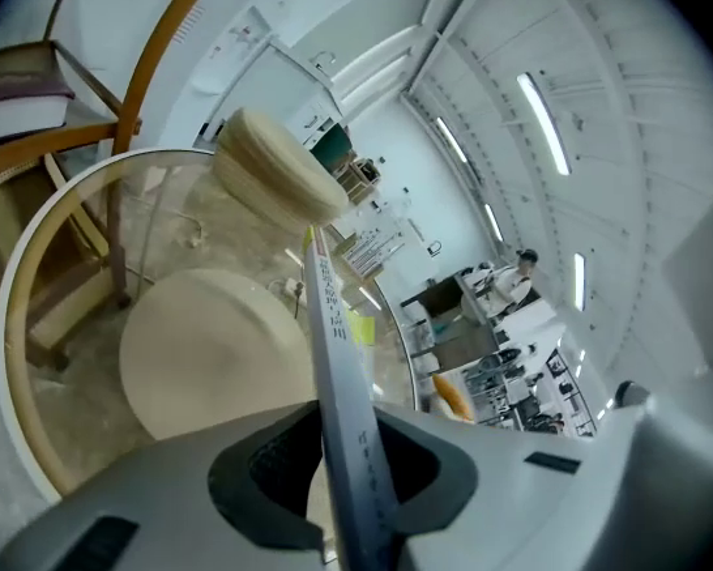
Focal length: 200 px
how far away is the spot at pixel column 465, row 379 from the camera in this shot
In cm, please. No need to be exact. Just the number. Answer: 357
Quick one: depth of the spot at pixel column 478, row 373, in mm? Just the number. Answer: 3460
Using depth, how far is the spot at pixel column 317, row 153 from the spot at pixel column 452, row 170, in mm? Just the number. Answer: 4687
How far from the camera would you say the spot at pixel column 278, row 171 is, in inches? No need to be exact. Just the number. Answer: 8
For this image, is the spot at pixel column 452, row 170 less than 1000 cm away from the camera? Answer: Yes.
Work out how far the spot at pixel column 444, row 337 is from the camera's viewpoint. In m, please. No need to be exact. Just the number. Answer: 2.01
